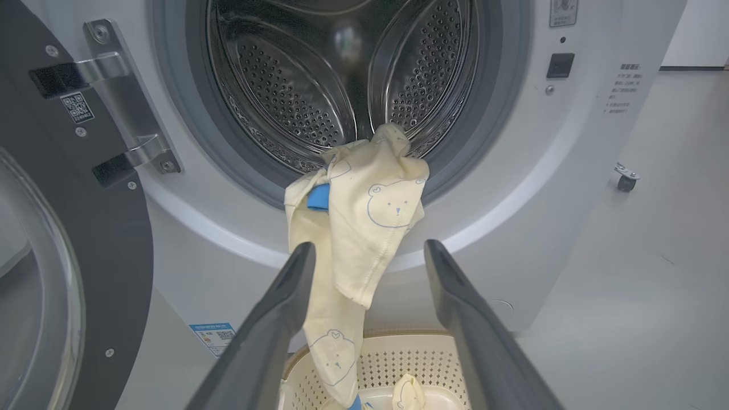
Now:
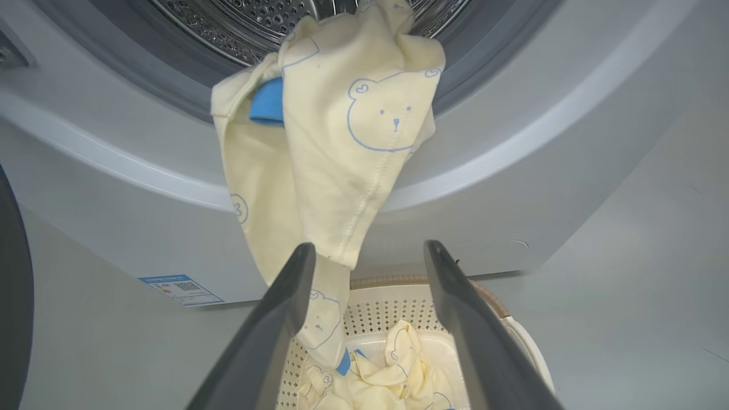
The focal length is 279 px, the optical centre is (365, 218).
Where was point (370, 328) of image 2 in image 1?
[379, 382]
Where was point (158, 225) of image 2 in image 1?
[225, 279]
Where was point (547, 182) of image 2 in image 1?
[505, 253]
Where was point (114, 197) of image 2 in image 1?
[203, 256]
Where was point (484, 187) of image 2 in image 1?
[460, 256]
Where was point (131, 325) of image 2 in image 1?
[164, 376]
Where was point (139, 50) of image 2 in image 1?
[251, 170]
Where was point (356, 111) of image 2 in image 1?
[372, 203]
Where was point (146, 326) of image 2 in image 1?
[177, 377]
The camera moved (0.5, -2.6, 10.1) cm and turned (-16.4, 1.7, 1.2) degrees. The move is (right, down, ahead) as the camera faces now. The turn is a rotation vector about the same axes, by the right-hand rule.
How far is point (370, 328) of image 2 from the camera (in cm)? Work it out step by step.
Same point in image 1: (379, 382)
Lens distortion: small
With the camera's turn undone = (379, 382) rotated by (16.4, -1.7, -1.2) degrees = (372, 287)
Shift in y = 287 - 328 = -41 px
Pixels from centre = 287 - 218 = 69 px
Depth = (focal length · move down - pixels from centre · move ahead) / shift = (279 · (-2.6) - 69 · 10.1) / (-41) = (-725.4 - 696.9) / (-41) = -1422.3 / (-41) = 34.7 cm
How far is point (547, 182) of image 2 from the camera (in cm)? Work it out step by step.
Same point in image 1: (505, 253)
Lens distortion: small
With the camera's turn undone = (505, 253) rotated by (16.4, -1.7, -1.2) degrees = (496, 170)
Shift in x = 496 - 547 = -51 px
Pixels from centre = 496 - 365 = 131 px
Depth = (focal length · move right - pixels from centre · move ahead) / shift = (279 · 0.5 - 131 · 10.1) / (-51) = (139.5 - 1323.1) / (-51) = -1183.6 / (-51) = 23.2 cm
